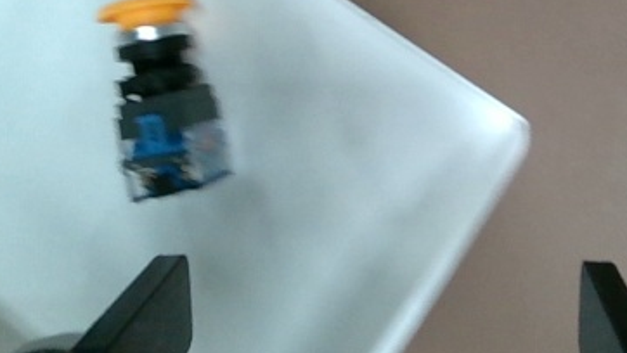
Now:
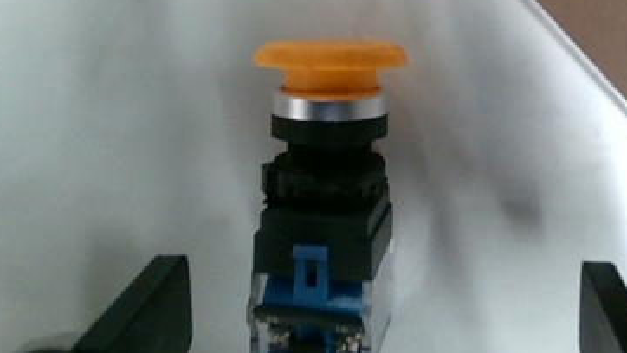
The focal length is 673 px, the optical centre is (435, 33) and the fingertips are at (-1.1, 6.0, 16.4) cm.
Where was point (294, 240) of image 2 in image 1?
[138, 115]
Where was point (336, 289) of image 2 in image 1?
[171, 138]
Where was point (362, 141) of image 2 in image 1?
[172, 51]
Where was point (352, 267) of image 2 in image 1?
[177, 121]
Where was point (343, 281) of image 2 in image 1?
[174, 131]
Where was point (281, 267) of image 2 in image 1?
[136, 134]
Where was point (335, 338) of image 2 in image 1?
[177, 168]
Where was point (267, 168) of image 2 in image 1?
[119, 82]
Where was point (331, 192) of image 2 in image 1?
[157, 83]
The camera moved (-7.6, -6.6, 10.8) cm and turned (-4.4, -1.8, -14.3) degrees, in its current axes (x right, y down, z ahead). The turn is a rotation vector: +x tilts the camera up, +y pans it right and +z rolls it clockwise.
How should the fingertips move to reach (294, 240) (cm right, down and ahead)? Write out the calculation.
In image 1: (138, 115)
Lens distortion: small
Without the rotation = (138, 115) rotated by (4.4, 1.8, 14.3) degrees = (159, -9)
Disparity in y = -9 - 240 = -249 px
Pixels from centre = -9 - 33 = -42 px
Depth = (focal length * move down - pixels from centre * move ahead) / disparity = (673 * (-6.6) - (-42) * 10.8) / (-249) = (-4441.8 - (-453.6)) / (-249) = -3988.2 / (-249) = 16.0 cm
Right of the camera = (x - centre x) * depth / focal length = (294 - 435) * 16.0 / 673 = -3.4 cm
Down from the camera = (y - centre y) * depth / focal length = (240 - 33) * 16.0 / 673 = 4.9 cm
Offset = (right, down, depth) - fingertips = (-3.4, 4.9, 16.0) - (-1.1, 6.0, 16.4) = (-2.3, -1.1, -0.4) cm
Between the fingers? maybe
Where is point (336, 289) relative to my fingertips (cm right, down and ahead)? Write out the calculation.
In image 1: (171, 138)
Lens distortion: small
Without the rotation = (171, 138) rotated by (4.4, 1.8, 14.3) degrees = (185, 21)
Disparity in y = 21 - 289 = -268 px
Pixels from centre = 21 - 33 = -12 px
Depth = (focal length * move down - pixels from centre * move ahead) / disparity = (673 * (-6.6) - (-12) * 10.8) / (-268) = (-4441.8 - (-129.6)) / (-268) = -4312.2 / (-268) = 16.1 cm
Right of the camera = (x - centre x) * depth / focal length = (336 - 435) * 16.1 / 673 = -2.4 cm
Down from the camera = (y - centre y) * depth / focal length = (289 - 33) * 16.1 / 673 = 6.1 cm
Offset = (right, down, depth) - fingertips = (-2.4, 6.1, 16.1) - (-1.1, 6.0, 16.4) = (-1.3, 0.1, -0.3) cm
Between the fingers? yes
